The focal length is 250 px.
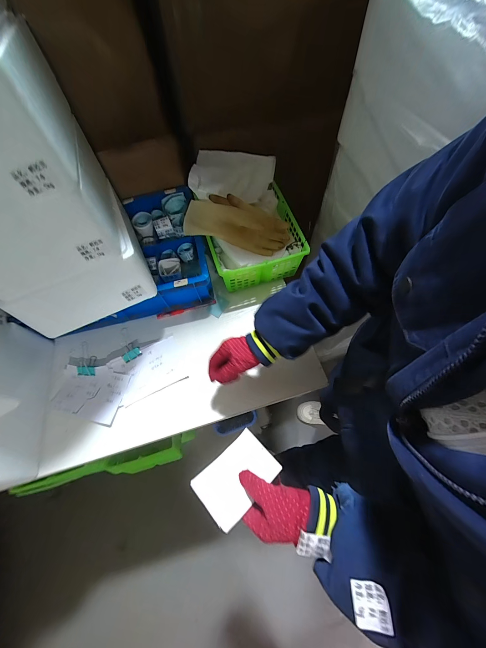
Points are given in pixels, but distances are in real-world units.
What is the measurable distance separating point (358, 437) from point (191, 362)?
360 mm

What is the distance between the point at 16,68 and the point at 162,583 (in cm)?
145.2

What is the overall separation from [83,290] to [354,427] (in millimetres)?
525

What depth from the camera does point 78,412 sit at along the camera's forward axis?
54.0 centimetres

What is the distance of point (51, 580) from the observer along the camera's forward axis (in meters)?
1.01

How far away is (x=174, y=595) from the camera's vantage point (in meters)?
0.97

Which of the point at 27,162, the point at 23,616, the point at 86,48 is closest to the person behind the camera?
the point at 27,162

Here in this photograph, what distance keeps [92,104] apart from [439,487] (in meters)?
0.77

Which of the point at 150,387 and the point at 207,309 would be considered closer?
the point at 150,387

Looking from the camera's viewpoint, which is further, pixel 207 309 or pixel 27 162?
pixel 207 309

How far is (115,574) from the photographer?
1.02 metres

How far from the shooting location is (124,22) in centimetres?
42.8

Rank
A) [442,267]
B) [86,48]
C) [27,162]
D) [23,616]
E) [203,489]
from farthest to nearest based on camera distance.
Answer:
[23,616]
[86,48]
[203,489]
[27,162]
[442,267]

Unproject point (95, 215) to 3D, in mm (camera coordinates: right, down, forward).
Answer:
(-207, -151, 357)

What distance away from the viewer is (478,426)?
18.8 cm

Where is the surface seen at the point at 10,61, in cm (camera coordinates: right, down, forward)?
(-21.6, -24.4, 23.7)

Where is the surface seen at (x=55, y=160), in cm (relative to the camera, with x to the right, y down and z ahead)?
(-20.6, -17.9, 27.9)

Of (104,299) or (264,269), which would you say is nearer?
(104,299)

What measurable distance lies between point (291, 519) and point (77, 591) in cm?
130.4

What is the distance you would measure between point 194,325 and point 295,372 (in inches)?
10.23

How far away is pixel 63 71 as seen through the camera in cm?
46.1

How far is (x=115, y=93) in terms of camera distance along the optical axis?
50.8 cm

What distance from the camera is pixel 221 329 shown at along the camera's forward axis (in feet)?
2.00
